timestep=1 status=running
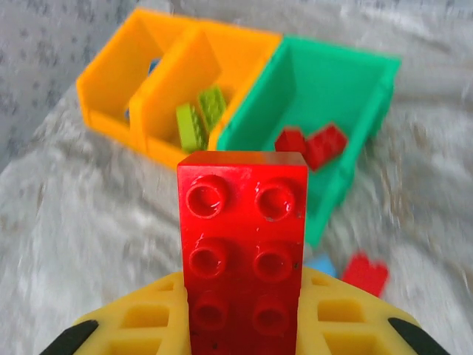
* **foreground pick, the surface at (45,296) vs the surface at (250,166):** the surface at (250,166)
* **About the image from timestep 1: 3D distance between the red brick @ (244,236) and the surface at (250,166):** 1.8 centimeters
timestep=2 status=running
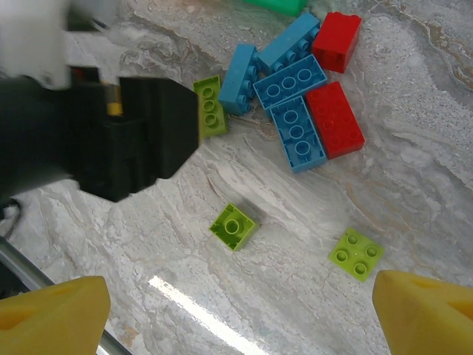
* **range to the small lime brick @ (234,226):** 26.5 centimeters
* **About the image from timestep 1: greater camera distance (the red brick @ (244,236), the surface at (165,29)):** the surface at (165,29)
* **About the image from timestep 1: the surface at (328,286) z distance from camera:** 7.8 centimeters
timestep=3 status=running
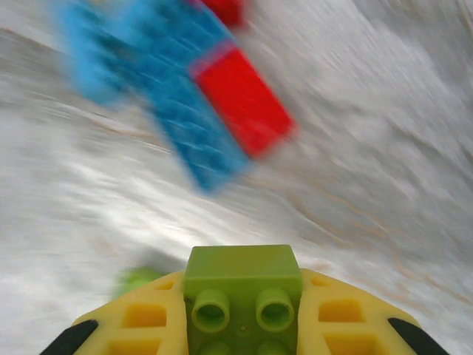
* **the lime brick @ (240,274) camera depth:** 7.7 centimeters
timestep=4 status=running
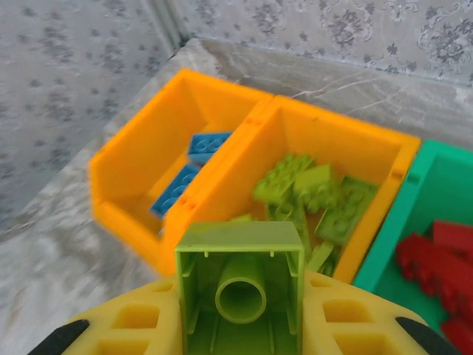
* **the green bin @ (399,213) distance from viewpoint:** 17.3 centimeters
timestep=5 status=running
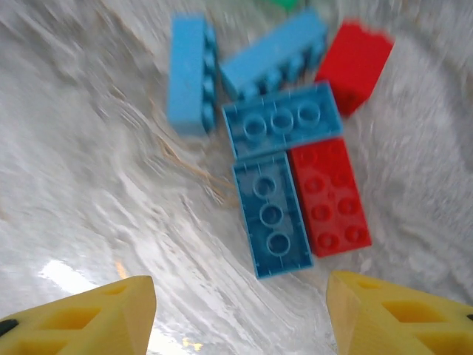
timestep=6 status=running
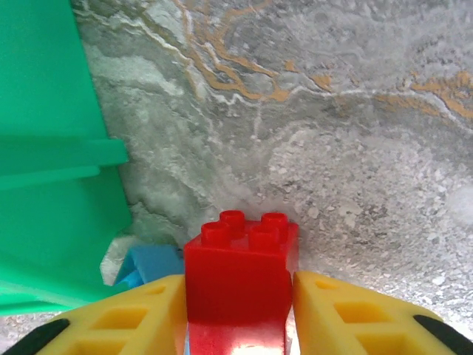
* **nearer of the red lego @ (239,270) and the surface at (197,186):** the red lego @ (239,270)
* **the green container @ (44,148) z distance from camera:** 8.8 centimeters
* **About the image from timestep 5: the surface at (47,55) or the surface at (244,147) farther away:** the surface at (47,55)
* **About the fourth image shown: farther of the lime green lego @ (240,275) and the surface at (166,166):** the surface at (166,166)
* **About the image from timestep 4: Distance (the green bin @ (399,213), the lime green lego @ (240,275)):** 13.9 centimeters
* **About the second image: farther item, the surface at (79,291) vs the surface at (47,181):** the surface at (47,181)
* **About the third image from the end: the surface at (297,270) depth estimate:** 7.1 centimeters
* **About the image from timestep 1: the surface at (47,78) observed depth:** 54.6 centimeters
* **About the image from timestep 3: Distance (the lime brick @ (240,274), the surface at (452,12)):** 20.5 centimeters
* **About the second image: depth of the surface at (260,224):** 27.2 centimeters
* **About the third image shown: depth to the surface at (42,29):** 21.7 centimeters
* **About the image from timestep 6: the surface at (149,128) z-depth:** 12.5 centimeters
